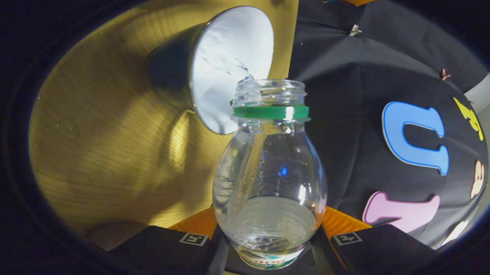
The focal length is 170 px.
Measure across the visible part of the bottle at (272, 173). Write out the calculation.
True size ≈ 6.1 cm
Edge pixels: (216, 168), (325, 179)
Size in pixels = sqrt((325 - 216)^2 + (179 - 168)^2) = 110 px
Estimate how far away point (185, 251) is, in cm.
6.2
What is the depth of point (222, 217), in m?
0.088
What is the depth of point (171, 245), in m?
0.064
